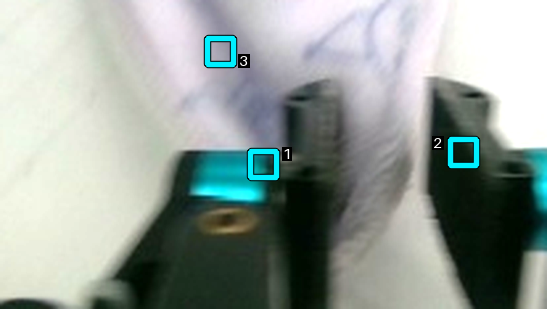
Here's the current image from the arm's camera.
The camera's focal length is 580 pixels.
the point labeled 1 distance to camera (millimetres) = 83
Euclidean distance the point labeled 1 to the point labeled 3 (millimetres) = 91
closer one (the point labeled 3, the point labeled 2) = point labeled 2
